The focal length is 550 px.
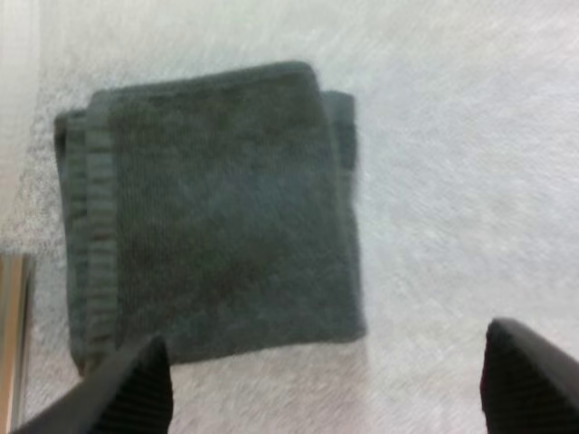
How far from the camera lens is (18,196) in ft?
1.017

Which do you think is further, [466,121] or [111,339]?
[466,121]

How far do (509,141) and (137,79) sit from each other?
0.732 feet

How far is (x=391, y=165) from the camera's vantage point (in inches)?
12.91

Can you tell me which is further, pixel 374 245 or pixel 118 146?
pixel 374 245

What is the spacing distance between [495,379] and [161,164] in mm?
234

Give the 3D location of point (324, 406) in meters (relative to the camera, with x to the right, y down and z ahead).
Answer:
(0.013, 0.101, 0.312)

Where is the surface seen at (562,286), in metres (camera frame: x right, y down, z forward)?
(0.154, 0.035, 0.329)

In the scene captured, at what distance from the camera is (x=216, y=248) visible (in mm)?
290

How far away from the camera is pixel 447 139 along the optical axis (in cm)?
33.2

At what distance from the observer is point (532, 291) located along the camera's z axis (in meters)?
0.327

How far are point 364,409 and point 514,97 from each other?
20.6 centimetres

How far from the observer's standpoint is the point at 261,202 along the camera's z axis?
293mm

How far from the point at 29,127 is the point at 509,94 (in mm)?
282

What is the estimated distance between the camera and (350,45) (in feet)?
1.088

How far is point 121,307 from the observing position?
283 mm

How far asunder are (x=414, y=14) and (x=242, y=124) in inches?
5.21

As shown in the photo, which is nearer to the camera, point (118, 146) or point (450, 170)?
point (118, 146)

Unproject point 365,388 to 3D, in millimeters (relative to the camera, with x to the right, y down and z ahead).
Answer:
(37, 92, 315)

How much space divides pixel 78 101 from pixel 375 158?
6.88 inches

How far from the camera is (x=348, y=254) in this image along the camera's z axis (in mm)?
289
